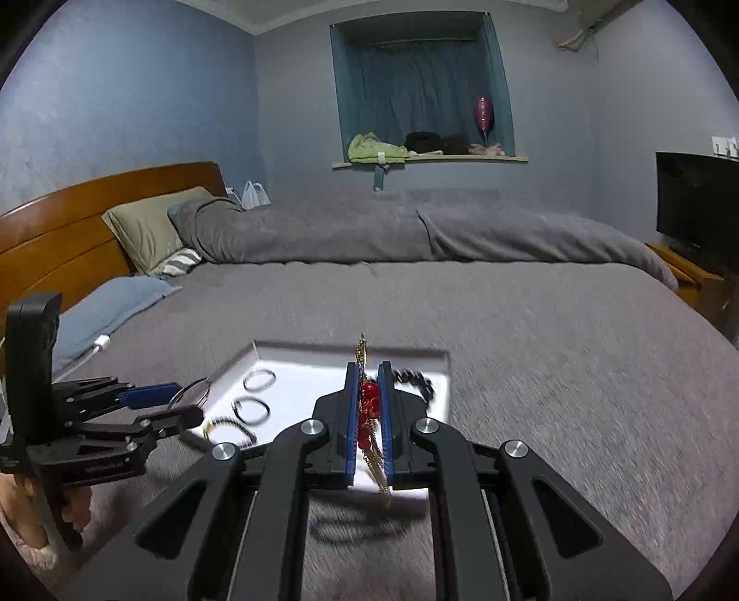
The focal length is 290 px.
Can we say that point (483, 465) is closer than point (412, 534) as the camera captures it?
Yes

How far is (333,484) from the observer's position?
0.208ft

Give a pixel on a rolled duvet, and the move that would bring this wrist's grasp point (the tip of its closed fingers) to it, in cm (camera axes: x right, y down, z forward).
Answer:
[370,231], offset (1.1, -24.5, 68.9)

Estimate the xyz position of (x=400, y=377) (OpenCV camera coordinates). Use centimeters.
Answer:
(4.1, 8.7, 32.8)

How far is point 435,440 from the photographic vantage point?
0.228ft

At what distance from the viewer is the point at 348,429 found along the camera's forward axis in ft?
0.257

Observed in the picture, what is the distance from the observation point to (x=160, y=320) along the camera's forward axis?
608 mm

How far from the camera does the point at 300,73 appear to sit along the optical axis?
1.876 m

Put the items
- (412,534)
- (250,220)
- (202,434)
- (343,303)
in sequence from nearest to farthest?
1. (412,534)
2. (202,434)
3. (343,303)
4. (250,220)

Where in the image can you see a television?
(693, 204)

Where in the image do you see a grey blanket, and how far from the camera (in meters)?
(554, 370), 0.293 meters

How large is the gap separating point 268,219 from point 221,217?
23.3 cm

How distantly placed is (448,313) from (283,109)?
8.284 ft

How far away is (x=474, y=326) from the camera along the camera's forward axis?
425 millimetres

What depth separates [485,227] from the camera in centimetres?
70.5

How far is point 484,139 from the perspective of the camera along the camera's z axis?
2.296m

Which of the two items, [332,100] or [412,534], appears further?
[332,100]

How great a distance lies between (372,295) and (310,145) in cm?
213.5

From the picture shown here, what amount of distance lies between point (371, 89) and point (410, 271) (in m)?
2.603

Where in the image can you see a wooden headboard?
[56, 231]

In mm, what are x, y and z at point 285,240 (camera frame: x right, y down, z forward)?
(-270, -209, 913)
